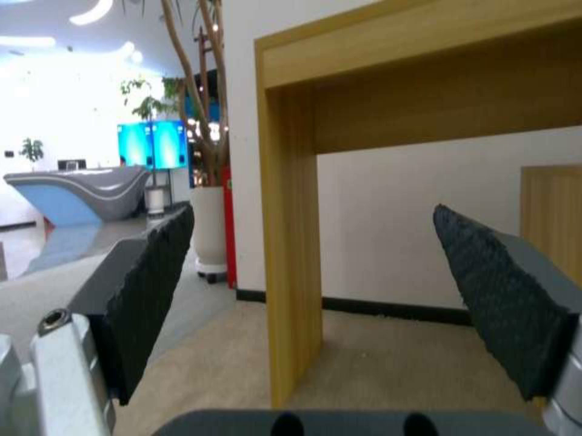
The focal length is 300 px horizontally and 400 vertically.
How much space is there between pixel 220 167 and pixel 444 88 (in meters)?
1.434

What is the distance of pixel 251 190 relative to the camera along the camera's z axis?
4.951ft

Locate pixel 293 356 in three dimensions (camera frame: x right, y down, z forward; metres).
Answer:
(0.004, 0.312, 0.895)

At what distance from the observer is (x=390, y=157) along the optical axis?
4.061ft

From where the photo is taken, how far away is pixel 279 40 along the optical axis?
2.380 feet

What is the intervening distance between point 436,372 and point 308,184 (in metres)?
0.600

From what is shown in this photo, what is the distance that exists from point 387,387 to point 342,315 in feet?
1.510

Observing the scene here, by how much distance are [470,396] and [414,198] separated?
59.6cm

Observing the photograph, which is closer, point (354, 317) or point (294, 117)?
point (294, 117)

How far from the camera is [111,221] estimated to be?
6.033 m

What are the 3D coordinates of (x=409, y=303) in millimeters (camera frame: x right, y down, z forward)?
(493, 262, 1231)

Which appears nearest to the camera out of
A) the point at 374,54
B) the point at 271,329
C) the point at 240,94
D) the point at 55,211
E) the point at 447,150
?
the point at 374,54

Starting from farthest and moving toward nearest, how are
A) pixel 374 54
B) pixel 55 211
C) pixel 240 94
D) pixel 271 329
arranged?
pixel 55 211 → pixel 240 94 → pixel 271 329 → pixel 374 54

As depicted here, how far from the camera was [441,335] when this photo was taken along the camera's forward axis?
108.6 cm

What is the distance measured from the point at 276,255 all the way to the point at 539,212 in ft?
2.162

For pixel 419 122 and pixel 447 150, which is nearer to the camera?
pixel 419 122

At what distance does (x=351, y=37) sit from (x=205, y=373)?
35.01 inches

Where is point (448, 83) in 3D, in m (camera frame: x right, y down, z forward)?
(0.449, -0.294, 0.837)

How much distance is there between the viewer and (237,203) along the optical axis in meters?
1.549

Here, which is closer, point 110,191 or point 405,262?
point 405,262

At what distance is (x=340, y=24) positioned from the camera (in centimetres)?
66.5

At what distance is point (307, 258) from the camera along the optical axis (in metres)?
1.002

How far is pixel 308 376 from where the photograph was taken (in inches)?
36.83
